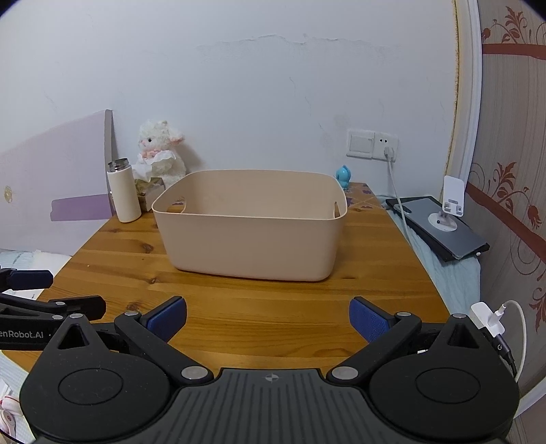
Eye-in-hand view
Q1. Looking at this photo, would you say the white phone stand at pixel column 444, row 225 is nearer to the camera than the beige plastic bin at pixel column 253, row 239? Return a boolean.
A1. False

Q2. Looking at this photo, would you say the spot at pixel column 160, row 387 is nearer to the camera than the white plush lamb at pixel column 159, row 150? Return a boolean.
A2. True

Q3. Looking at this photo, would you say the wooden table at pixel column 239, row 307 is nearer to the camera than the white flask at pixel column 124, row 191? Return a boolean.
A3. True

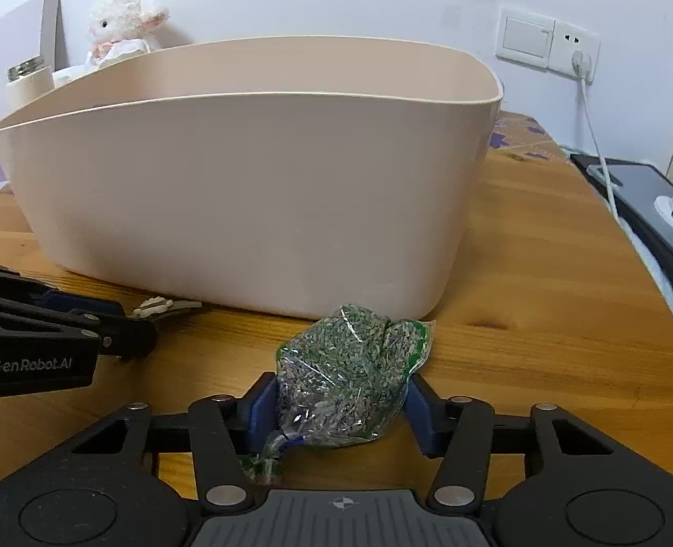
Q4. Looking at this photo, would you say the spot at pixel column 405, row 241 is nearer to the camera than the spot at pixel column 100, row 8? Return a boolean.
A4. True

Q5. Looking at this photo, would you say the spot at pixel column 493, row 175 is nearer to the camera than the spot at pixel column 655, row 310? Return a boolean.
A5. False

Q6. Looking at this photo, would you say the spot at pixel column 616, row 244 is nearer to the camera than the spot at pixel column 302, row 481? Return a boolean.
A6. False

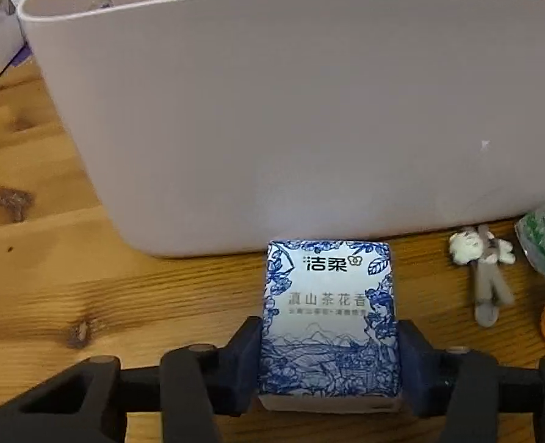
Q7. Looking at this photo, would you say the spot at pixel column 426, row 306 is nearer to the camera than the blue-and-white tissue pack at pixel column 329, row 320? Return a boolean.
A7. False

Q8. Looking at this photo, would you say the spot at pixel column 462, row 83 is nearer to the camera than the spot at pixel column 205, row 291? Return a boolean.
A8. True

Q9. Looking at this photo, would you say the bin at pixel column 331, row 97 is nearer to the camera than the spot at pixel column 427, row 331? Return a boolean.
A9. True

